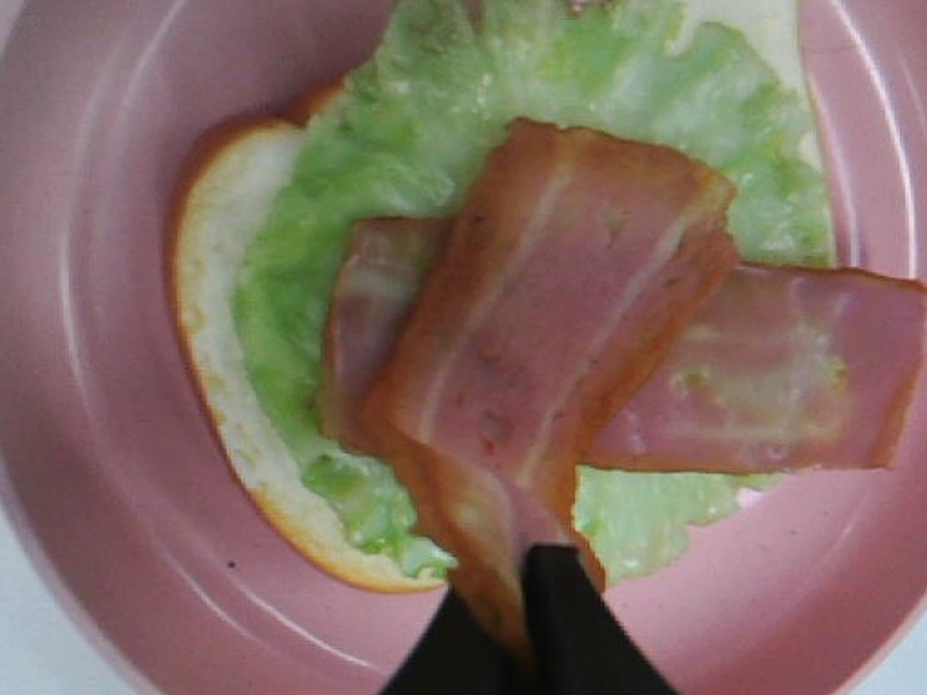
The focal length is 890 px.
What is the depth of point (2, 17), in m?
0.132
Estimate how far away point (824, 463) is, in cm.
18.7
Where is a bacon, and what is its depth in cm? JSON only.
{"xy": [586, 249], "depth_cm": 14.8}
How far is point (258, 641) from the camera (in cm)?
17.8
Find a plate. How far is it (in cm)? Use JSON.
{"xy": [95, 89], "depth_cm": 15.1}
